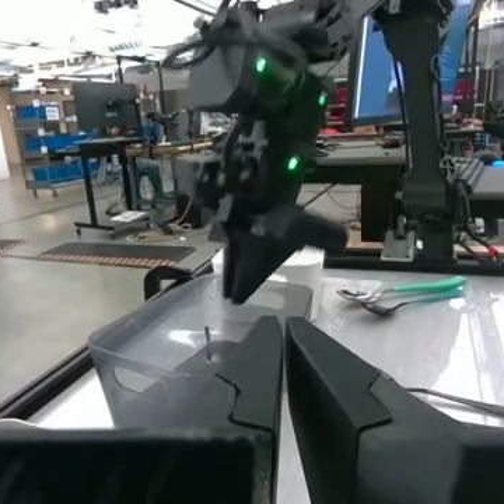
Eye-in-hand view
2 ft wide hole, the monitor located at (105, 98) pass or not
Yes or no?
Yes.
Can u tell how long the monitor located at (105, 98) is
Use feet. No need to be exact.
2
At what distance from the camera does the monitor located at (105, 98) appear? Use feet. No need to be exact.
14
